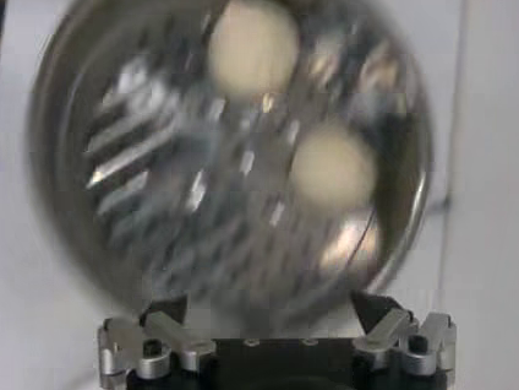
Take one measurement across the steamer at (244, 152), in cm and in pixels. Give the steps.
Physical size ~ 27.7 cm
Opposite edges: (31, 152), (431, 152)
Size in pixels = 431 - 31 = 400 px
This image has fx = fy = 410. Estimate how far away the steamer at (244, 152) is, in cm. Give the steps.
Depth = focal length * physical size / size in pixels = 410 * 27.7 / 400 = 28.4 cm
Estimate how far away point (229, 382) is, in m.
0.14
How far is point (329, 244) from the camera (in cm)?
36.8
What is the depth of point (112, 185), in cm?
32.5
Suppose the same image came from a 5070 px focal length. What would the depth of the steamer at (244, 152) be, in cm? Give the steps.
Depth = focal length * physical size / size in pixels = 5070 * 27.7 / 400 = 351.1 cm
